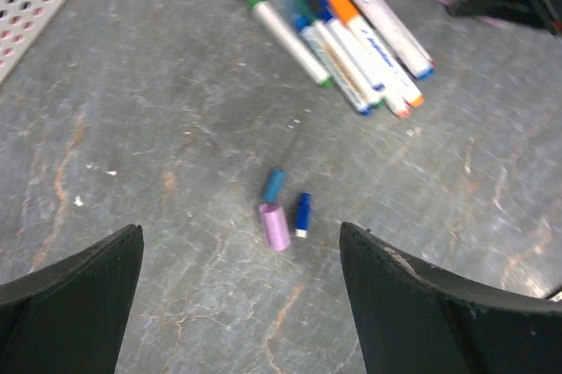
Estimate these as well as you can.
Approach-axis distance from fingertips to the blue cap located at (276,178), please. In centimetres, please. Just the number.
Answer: 12.7
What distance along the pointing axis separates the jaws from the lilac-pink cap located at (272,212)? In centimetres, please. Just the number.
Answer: 9.7
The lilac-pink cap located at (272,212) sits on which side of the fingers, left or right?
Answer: right
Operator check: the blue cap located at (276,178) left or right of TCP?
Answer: right
